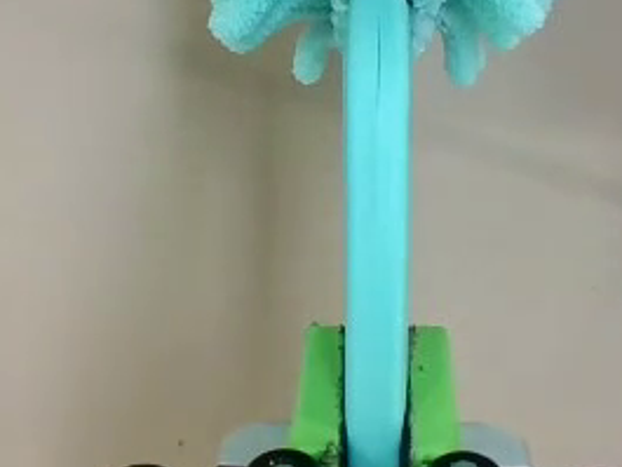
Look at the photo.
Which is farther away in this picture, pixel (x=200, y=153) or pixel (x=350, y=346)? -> Between pixel (x=200, y=153) and pixel (x=350, y=346), the more distant from the lens is pixel (x=200, y=153).
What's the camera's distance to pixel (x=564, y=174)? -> The camera is separated from pixel (x=564, y=174) by 0.335 m.
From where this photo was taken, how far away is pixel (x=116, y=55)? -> Pixel (x=116, y=55) sits 0.319 m from the camera.
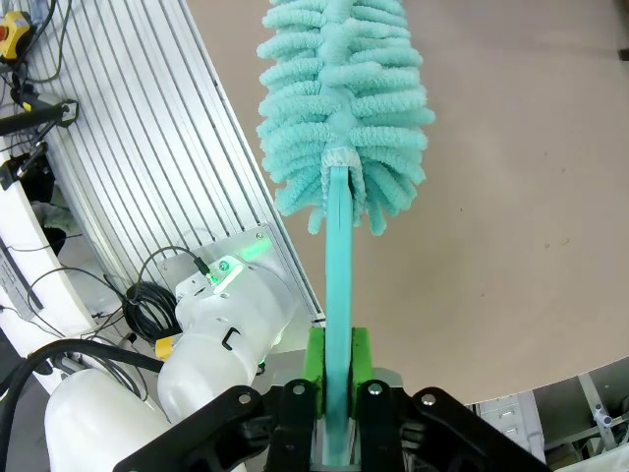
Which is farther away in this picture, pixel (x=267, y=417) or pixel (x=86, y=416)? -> Between pixel (x=267, y=417) and pixel (x=86, y=416), the more distant from the lens is pixel (x=86, y=416).
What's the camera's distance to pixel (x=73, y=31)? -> The camera is separated from pixel (x=73, y=31) by 0.420 m.
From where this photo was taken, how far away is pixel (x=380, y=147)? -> Pixel (x=380, y=147) sits 0.117 m from the camera.
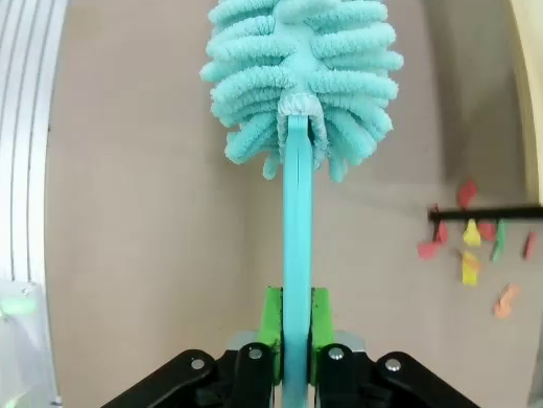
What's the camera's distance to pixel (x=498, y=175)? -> The camera is separated from pixel (x=498, y=175) by 0.351 m.
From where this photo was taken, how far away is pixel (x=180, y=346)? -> Pixel (x=180, y=346) sits 0.340 m from the camera.
